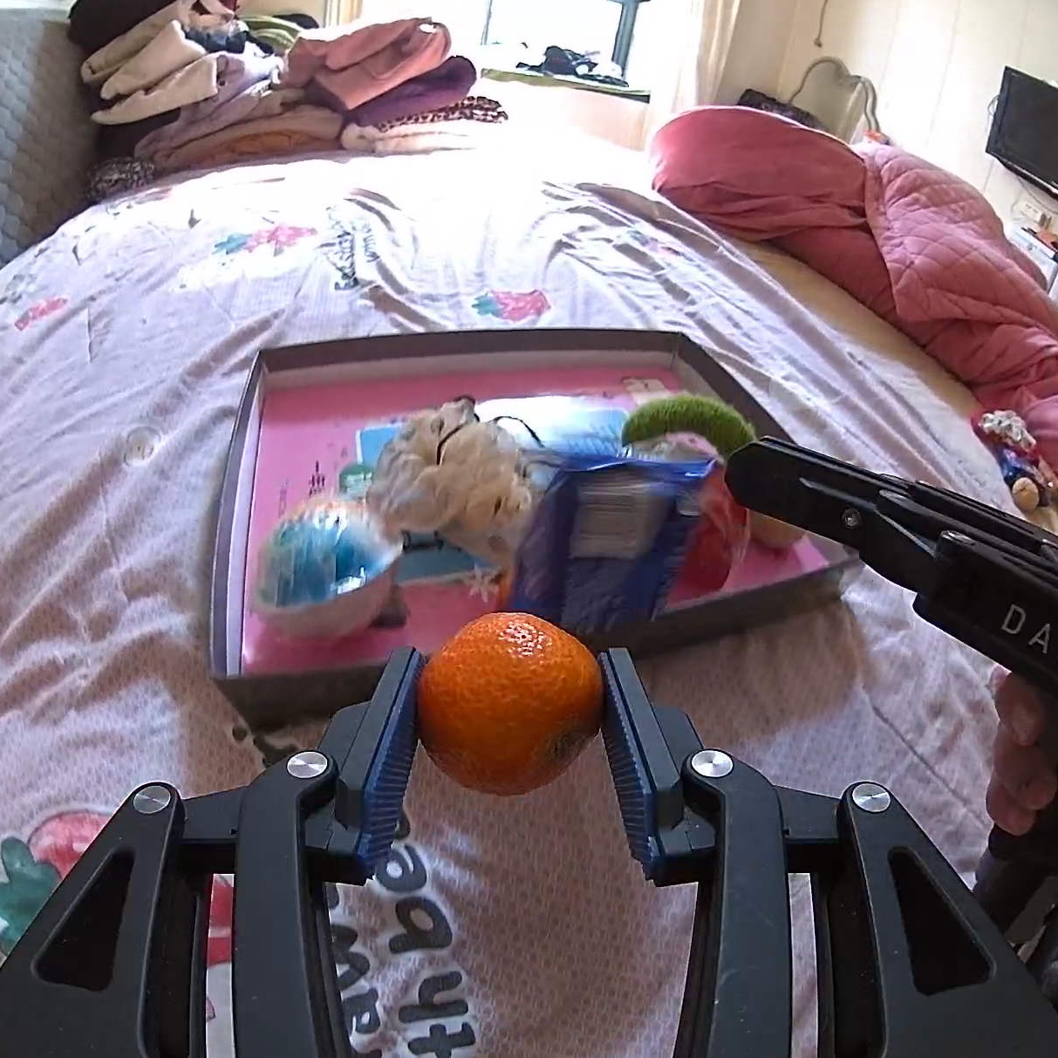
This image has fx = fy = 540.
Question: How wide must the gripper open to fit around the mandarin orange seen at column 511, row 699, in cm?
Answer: About 3.4 centimeters across.

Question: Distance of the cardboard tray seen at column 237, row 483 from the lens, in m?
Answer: Close to 0.230 meters.

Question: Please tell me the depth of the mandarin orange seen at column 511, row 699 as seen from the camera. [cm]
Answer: About 9.6 centimeters.

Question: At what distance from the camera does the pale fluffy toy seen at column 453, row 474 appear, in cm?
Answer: Looks like 21.0 centimeters.

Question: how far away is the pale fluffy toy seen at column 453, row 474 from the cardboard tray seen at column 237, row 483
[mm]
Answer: 108 millimeters

